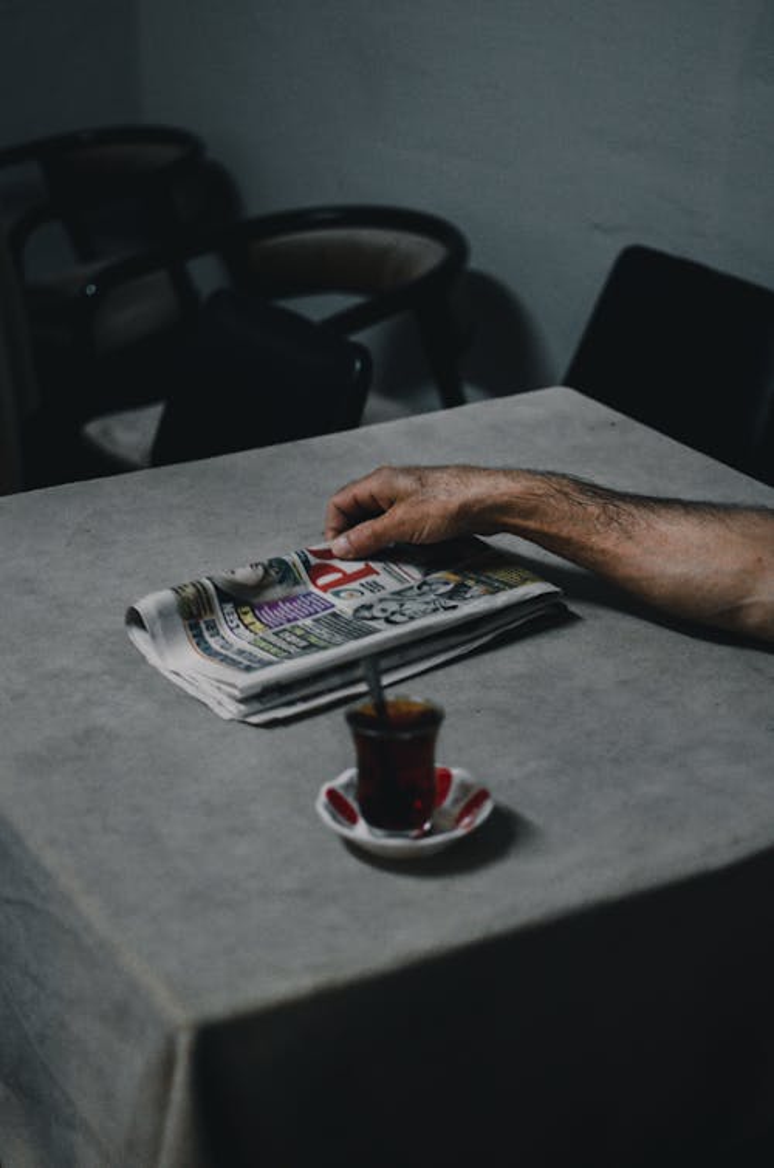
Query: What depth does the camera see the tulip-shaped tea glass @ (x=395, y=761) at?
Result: 4.8 ft
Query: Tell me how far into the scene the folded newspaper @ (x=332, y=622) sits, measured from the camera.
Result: 5.5 ft
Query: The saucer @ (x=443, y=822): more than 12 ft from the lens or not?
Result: No
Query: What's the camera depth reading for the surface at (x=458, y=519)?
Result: 5.8 ft
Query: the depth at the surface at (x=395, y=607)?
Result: 5.5 ft
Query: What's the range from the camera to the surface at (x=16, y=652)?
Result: 5.4 ft
